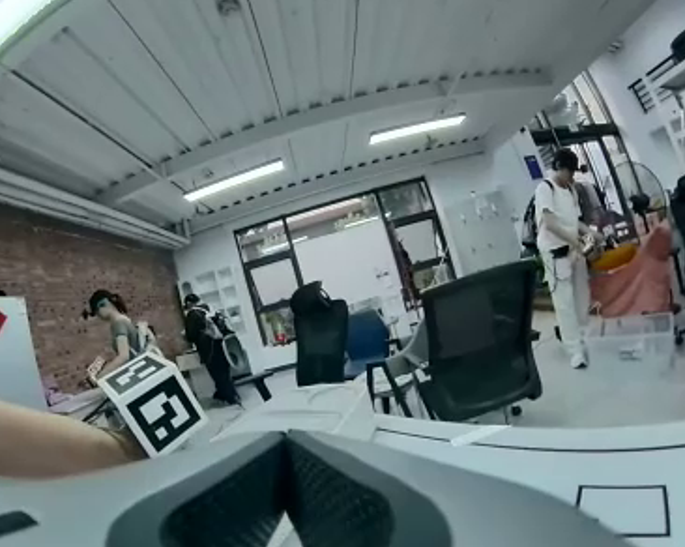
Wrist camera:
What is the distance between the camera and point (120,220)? 2.620 m
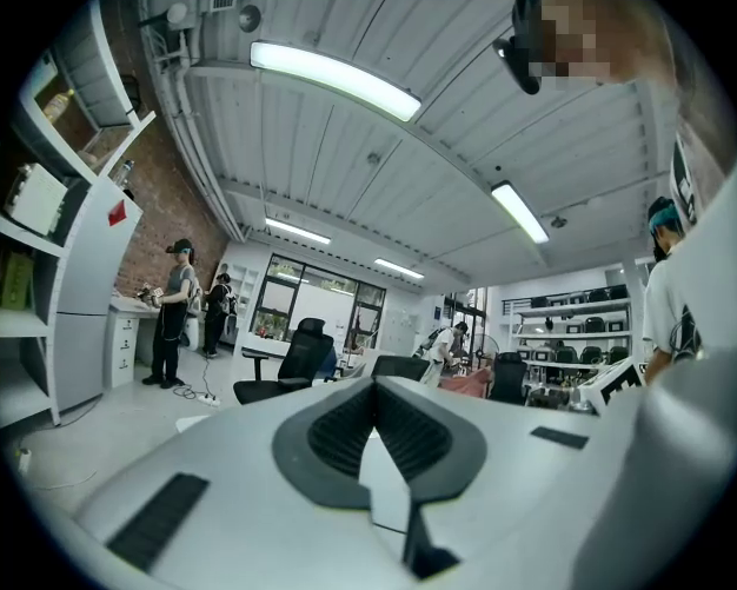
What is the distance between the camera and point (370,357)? 2.340 m
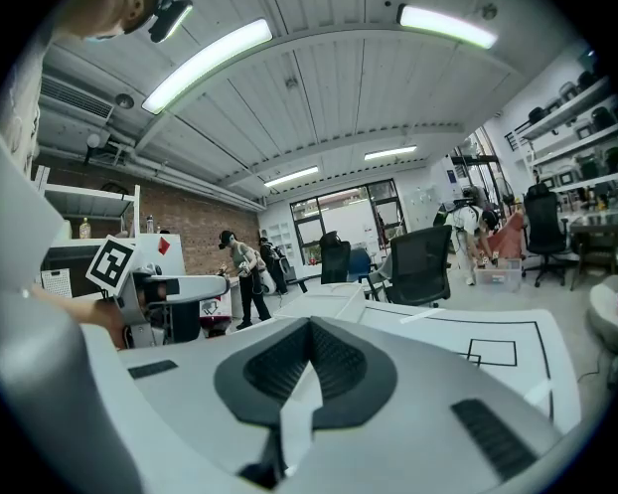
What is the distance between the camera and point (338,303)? 0.410 m
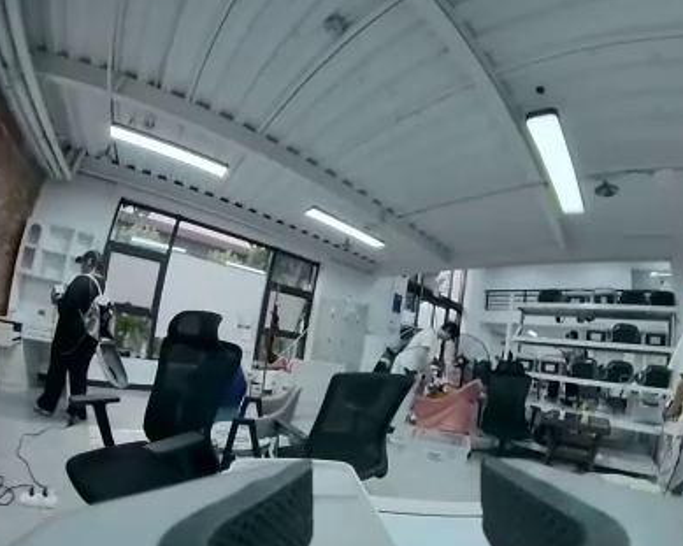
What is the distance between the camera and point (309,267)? 4.714 m
